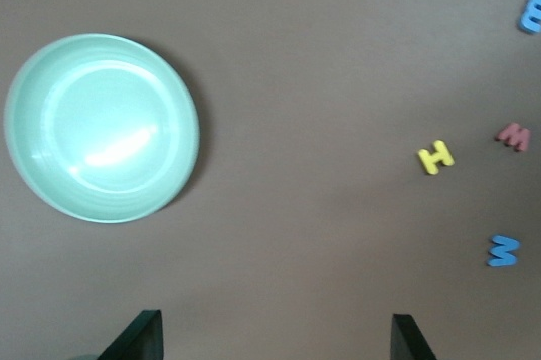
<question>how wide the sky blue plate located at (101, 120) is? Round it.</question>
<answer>20 cm</answer>
